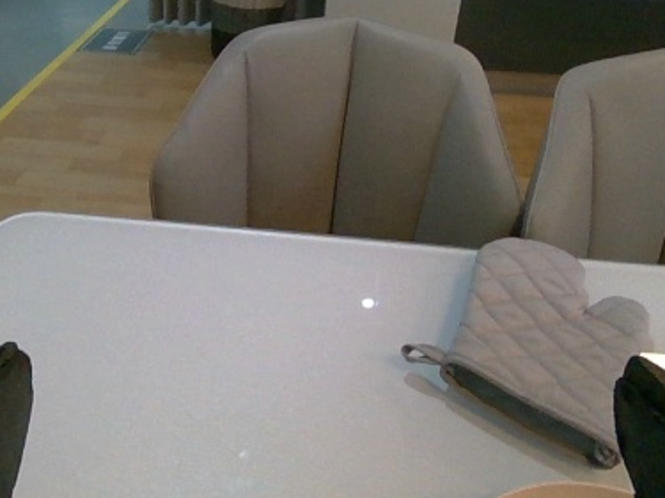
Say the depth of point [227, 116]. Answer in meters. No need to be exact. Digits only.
0.92

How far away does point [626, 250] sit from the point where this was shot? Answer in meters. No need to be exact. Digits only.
0.93

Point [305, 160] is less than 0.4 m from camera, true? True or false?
False

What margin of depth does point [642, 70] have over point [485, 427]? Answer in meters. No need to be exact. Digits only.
0.32

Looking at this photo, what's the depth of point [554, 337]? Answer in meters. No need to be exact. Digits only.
0.62

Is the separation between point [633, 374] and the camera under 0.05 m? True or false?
False

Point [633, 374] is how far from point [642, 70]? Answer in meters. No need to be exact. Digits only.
0.89

